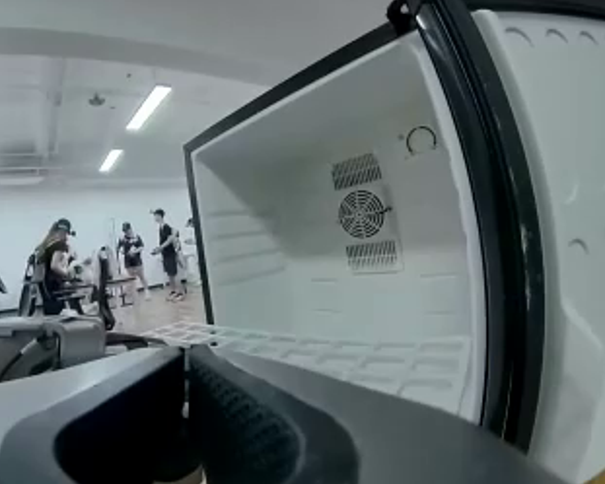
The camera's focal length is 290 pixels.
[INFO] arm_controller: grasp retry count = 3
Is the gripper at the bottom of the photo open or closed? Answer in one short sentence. The gripper looks closed or nearly closed.
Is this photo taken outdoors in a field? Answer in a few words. No, it's indoors.
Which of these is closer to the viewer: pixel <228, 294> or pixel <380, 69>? pixel <380, 69>
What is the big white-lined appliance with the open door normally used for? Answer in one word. Cooling
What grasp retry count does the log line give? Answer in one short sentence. The grasp retry count is 3.
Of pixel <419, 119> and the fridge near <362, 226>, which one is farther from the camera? the fridge near <362, 226>
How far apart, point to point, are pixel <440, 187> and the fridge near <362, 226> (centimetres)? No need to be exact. about 14 centimetres
